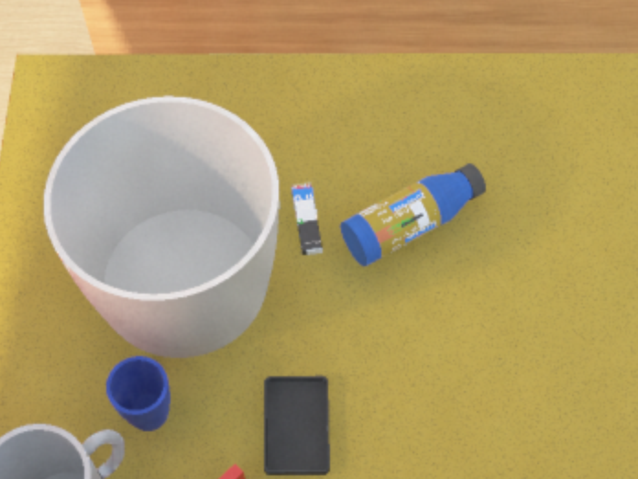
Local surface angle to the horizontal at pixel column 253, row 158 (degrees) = 86
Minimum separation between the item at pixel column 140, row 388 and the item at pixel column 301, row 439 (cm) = 8
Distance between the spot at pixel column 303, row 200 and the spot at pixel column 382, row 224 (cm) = 9
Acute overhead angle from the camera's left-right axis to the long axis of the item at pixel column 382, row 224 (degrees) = 31
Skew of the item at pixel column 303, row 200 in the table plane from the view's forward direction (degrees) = 8
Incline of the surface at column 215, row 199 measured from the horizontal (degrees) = 81
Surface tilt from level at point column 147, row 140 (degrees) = 85
